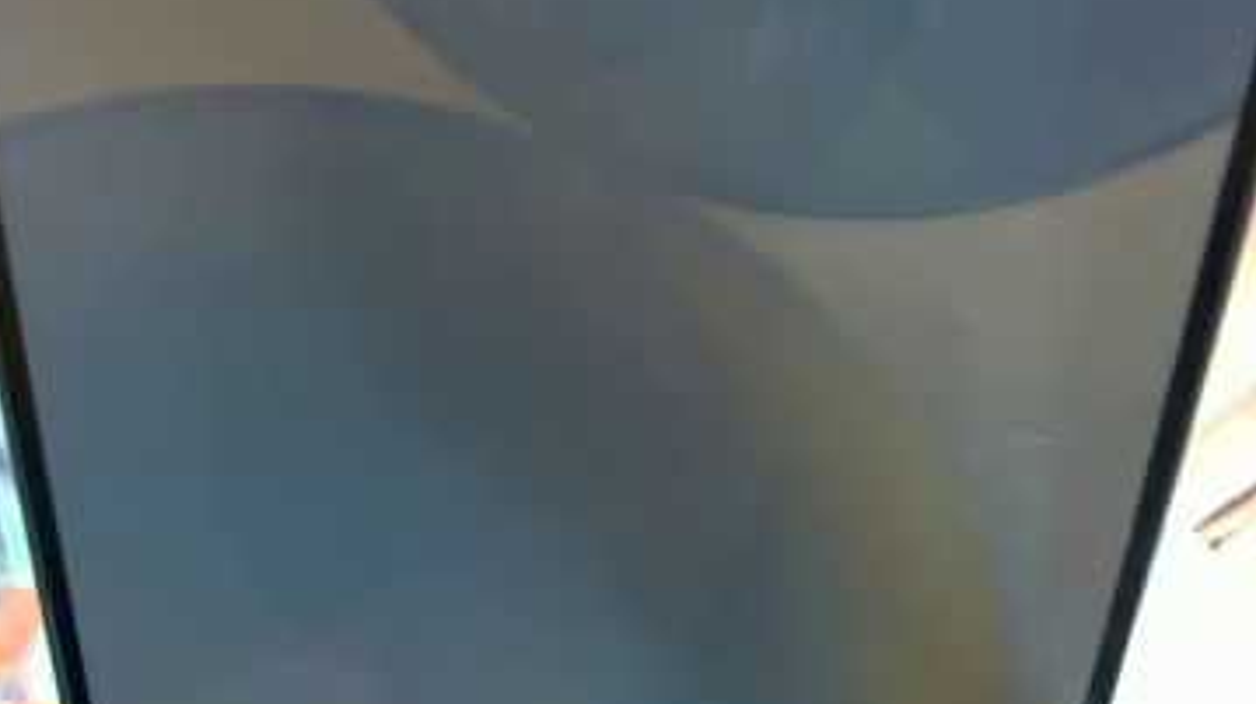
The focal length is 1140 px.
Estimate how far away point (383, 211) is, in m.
0.068
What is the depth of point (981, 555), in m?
0.077
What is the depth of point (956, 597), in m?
0.078
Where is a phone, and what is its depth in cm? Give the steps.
Position in the image: (603, 562)
Edge pixels: (22, 490), (1166, 490)
Size in the image = 1166 - 22 = 1144 px
Real size ~ 7.6 cm
Depth = focal length * real size / size in the image = 1140 * 7.6 / 1144 = 7.6 cm
